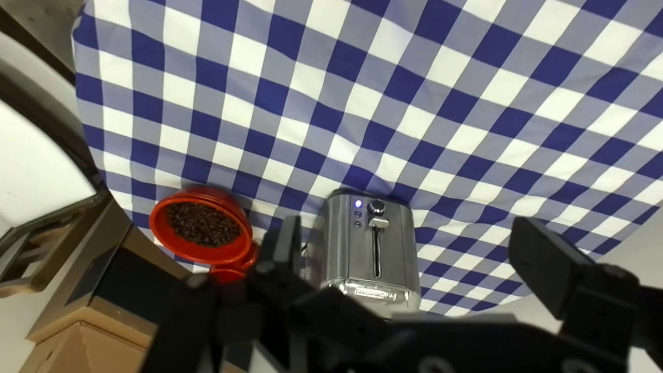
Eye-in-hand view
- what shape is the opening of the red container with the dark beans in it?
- it's round.
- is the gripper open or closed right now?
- it looks open, with its dark fingers spread apart.
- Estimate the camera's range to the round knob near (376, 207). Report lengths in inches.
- Approx. 22.5 inches
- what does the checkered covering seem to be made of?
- fabric
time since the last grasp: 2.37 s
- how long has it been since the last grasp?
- 2.37 s
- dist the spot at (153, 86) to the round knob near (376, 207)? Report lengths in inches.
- Approx. 13.9 inches
